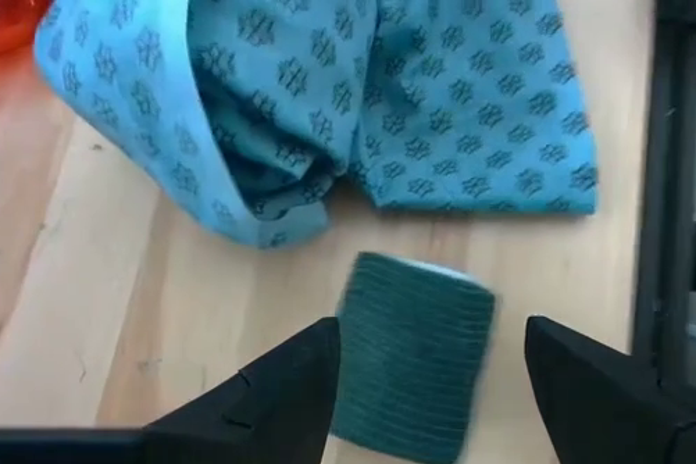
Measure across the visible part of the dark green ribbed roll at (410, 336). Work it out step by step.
True size ≈ 6.4 cm
Opposite edges: (383, 453), (428, 264)
Size in the image = √((428 - 383)² + (453 - 264)²) = 194 px
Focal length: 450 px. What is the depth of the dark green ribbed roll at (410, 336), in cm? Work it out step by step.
Depth = focal length × true size / size in the image = 450 × 6.4 / 194 = 14.8 cm
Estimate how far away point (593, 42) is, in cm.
18.3
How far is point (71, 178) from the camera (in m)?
0.18
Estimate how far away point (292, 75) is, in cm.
12.0
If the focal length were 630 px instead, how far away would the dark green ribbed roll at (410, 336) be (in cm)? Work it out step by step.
Depth = focal length × true size / size in the image = 630 × 6.4 / 194 = 20.8 cm
